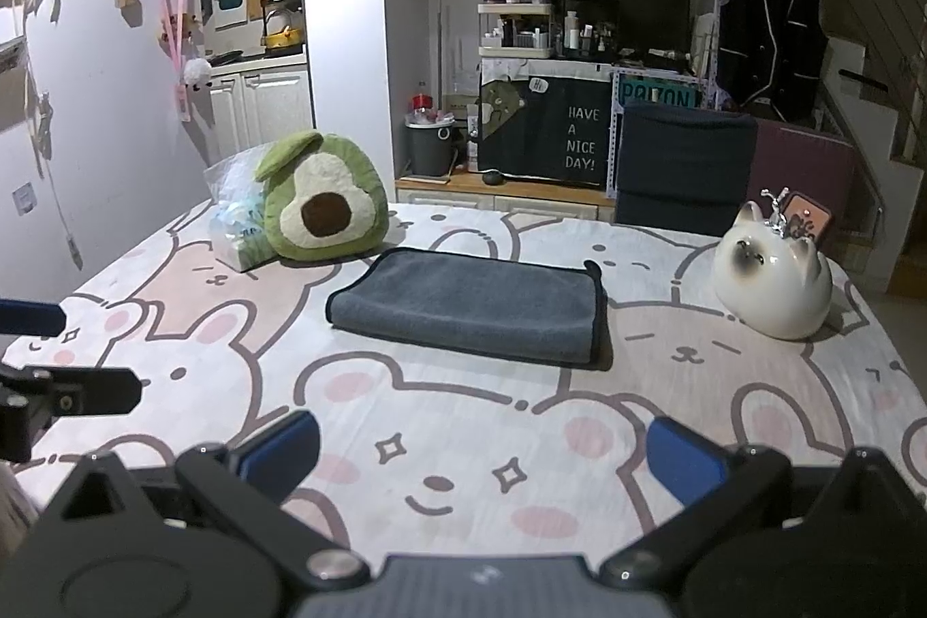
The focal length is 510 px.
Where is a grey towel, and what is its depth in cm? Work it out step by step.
Location: (434, 298)
Endpoints: (330, 295), (604, 315)
Size in pixels = √((604 - 330)² + (315 - 295)²) = 275 px
Physical size ≈ 29.9 cm
Depth = focal length · physical size / size in pixels = 510 · 29.9 / 275 = 55.5 cm
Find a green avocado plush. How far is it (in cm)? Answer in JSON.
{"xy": [323, 191], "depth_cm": 64.9}
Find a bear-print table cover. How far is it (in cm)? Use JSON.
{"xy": [445, 452], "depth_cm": 40.2}
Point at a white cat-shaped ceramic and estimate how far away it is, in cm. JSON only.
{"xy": [770, 280], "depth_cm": 50.2}
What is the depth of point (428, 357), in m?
0.508
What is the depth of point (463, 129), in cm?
247.4
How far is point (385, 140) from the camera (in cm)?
231.6
